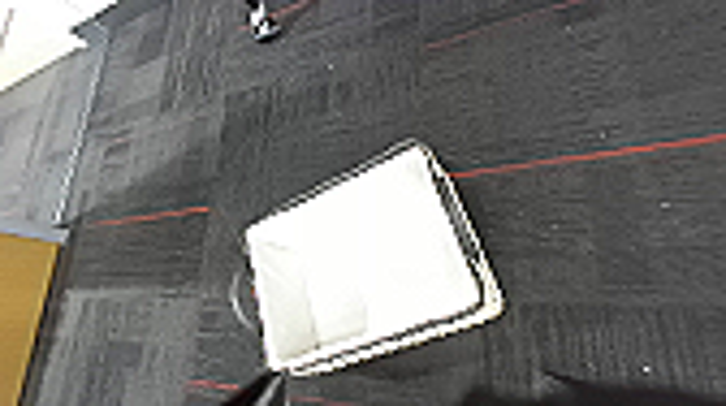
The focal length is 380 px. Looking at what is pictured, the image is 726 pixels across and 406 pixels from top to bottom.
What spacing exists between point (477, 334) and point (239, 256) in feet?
1.97

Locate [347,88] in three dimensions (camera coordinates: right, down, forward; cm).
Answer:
(-1.1, -29.7, 94.9)

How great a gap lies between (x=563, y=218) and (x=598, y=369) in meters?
0.24

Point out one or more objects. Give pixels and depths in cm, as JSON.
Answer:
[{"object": "basket", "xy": [373, 261], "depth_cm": 76.5}]

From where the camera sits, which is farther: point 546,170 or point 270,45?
point 270,45

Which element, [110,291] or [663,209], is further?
[110,291]

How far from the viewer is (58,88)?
1808 millimetres

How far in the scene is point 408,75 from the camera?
873 millimetres

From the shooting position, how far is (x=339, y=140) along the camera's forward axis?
91.6 cm

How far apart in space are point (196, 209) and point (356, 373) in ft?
2.17

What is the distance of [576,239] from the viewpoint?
24.54 inches

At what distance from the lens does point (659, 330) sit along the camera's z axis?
54.2cm

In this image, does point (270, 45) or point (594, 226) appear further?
point (270, 45)

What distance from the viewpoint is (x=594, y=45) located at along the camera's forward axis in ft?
2.29

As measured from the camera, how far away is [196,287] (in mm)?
1005

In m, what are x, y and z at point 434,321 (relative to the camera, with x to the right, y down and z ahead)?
(0.117, 0.165, 0.539)

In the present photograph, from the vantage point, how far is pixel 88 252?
1.29 m

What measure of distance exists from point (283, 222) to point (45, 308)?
1.17m
